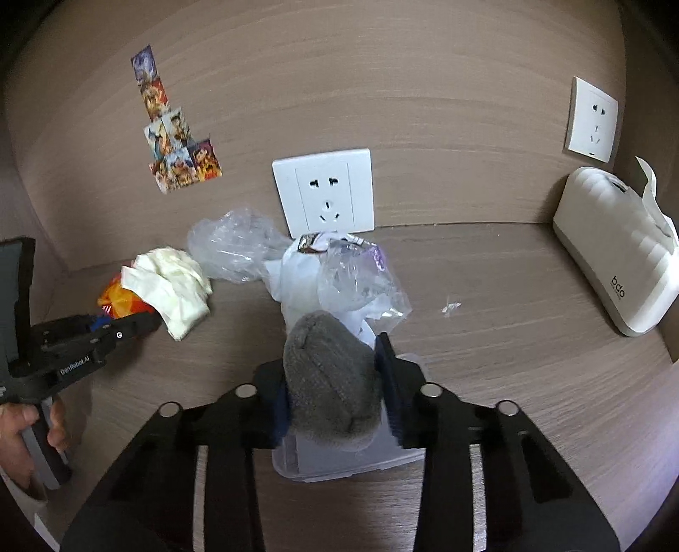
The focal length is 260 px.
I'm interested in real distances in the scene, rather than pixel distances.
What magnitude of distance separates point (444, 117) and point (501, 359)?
0.19m

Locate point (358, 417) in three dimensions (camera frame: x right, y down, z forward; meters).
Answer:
(0.008, 0.050, 0.087)

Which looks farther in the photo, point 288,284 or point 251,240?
point 251,240

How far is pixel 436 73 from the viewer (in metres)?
0.14

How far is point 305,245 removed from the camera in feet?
0.47

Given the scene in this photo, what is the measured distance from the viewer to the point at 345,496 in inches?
4.04

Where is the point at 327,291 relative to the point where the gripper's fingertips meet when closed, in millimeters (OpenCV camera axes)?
(-7, -31, 6)

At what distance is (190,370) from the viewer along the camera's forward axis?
0.549 ft

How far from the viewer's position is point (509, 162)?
0.19 metres

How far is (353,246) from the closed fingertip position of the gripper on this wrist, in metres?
0.06

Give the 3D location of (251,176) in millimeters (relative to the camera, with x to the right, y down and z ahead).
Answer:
(-80, -96, 219)

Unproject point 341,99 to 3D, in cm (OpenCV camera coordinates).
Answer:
(0.3, -14.0, 16.8)

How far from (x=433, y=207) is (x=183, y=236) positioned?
0.922 feet

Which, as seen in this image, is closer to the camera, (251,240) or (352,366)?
(352,366)

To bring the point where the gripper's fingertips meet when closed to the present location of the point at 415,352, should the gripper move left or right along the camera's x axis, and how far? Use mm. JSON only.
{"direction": "right", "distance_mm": 49}

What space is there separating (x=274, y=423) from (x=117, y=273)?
370 millimetres

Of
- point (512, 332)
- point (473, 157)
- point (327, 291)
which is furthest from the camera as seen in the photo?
point (473, 157)

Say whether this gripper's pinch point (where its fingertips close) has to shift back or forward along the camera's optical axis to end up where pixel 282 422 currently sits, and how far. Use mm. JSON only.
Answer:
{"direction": "back", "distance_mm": 54}

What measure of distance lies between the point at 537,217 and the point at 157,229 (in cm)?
45.3

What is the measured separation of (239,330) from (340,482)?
132 mm

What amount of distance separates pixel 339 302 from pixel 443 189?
0.532 feet

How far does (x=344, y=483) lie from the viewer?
0.355ft

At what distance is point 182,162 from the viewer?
8.01 inches

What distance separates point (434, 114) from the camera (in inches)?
6.73

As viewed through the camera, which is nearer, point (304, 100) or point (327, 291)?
point (327, 291)

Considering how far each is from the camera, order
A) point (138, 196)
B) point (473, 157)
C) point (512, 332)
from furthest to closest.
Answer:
point (138, 196)
point (473, 157)
point (512, 332)

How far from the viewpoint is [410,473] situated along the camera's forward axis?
10.7 centimetres
